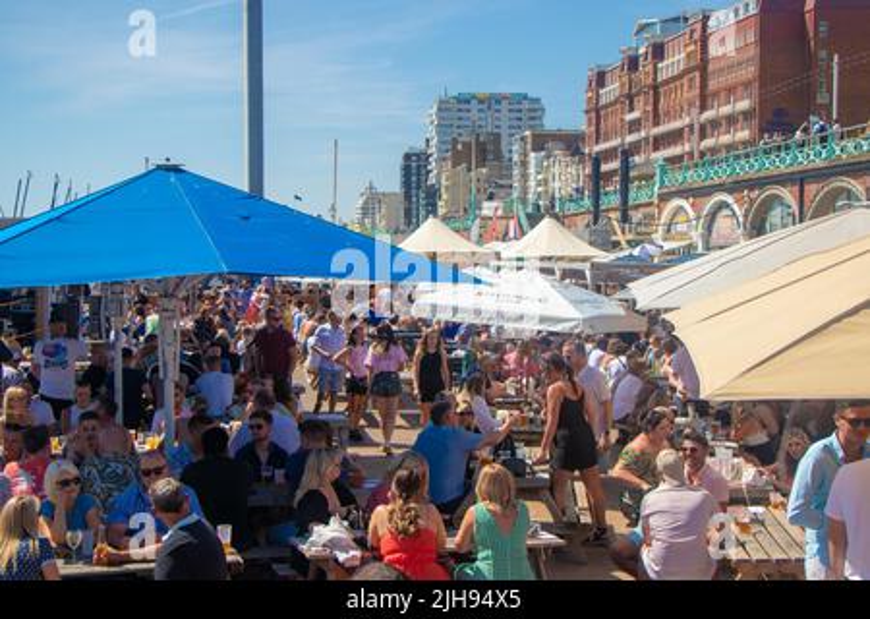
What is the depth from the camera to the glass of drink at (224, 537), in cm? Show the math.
Edge pixels: (226, 524), (226, 553)
Actual size across the view ≈ 17.4 cm
Size in pixels = 553 − 524 = 29 px
Focal length ≈ 990 px
Distance from the camera = focal length × actual size / size in pixels = 990 × 17.4 / 29 = 594.0 cm
